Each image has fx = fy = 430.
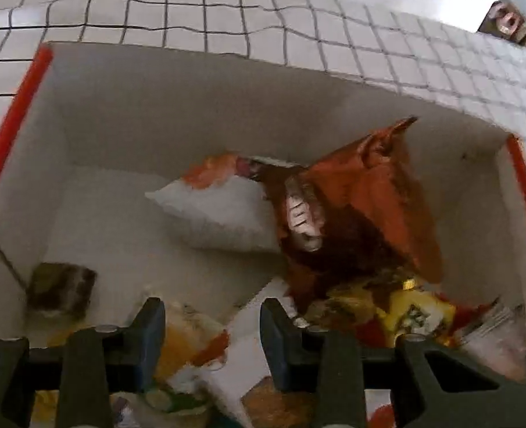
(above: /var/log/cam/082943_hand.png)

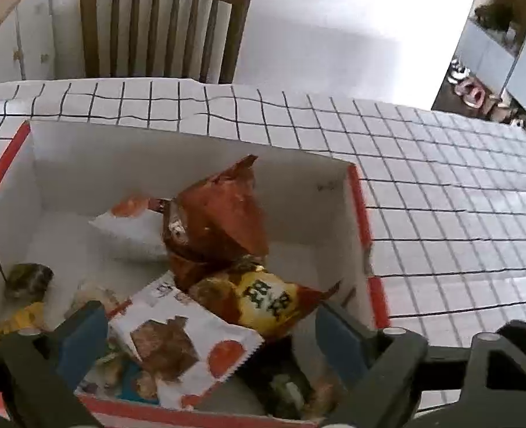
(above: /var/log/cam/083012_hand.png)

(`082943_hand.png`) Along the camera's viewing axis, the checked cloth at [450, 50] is 45cm out.
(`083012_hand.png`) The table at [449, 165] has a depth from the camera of 57cm.
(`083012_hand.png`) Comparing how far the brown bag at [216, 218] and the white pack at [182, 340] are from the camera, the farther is the brown bag.
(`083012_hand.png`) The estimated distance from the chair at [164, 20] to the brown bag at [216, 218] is 94cm.
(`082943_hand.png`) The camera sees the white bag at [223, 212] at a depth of 23cm.
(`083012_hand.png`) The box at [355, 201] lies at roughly 32cm from the camera.
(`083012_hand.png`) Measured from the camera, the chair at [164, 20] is 104cm away.
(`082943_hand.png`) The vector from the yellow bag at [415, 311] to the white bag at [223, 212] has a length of 11cm.
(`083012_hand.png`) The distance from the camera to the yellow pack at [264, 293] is 29cm.
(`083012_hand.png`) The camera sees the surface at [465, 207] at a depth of 51cm.
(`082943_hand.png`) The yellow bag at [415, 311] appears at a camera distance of 20cm.
